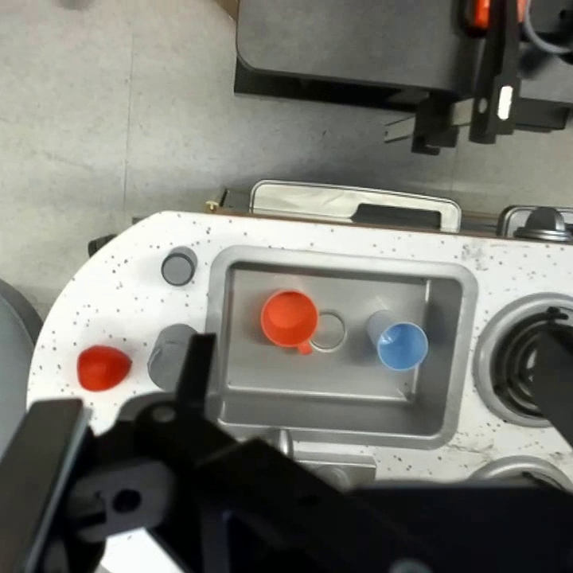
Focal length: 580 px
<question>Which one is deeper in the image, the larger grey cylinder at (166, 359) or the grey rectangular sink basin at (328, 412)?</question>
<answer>the grey rectangular sink basin</answer>
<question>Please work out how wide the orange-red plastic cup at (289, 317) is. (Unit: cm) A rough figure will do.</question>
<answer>6 centimetres</answer>
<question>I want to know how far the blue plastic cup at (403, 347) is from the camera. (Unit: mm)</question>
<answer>553 millimetres</answer>
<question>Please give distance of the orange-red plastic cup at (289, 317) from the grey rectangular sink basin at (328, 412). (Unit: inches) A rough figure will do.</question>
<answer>4 inches</answer>
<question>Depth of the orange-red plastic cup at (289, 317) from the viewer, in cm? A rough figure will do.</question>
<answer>57 centimetres</answer>
